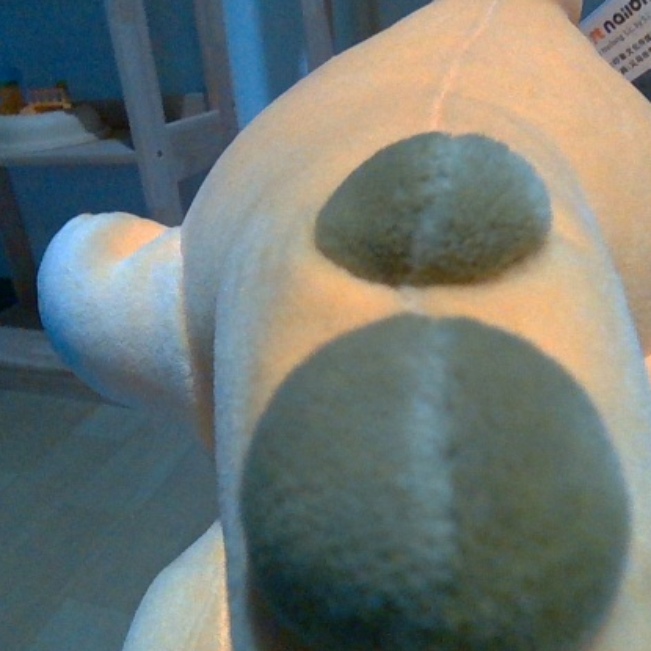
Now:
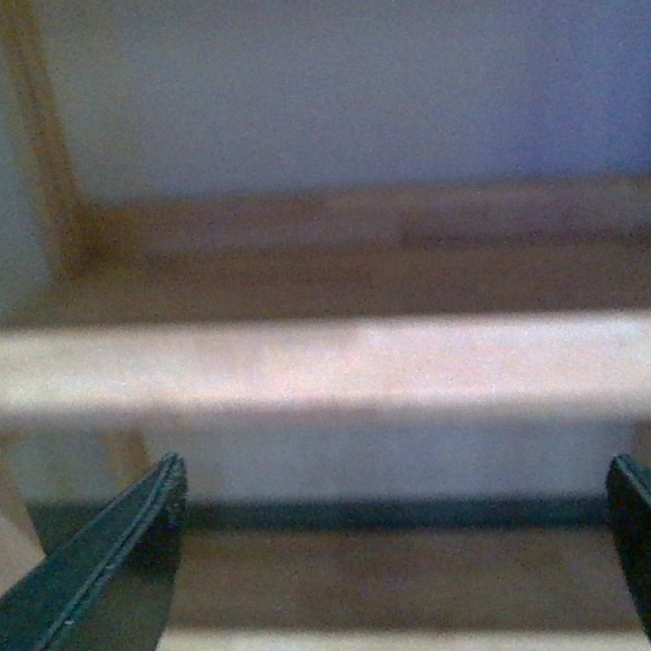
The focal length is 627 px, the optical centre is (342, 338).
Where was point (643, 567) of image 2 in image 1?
on the gripper
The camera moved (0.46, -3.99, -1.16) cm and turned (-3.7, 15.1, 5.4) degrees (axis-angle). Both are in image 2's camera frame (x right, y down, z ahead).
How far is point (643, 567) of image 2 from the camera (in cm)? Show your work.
Same point in image 1: it moves with the camera, so can't triangulate
Estimated depth: about 8.9 cm
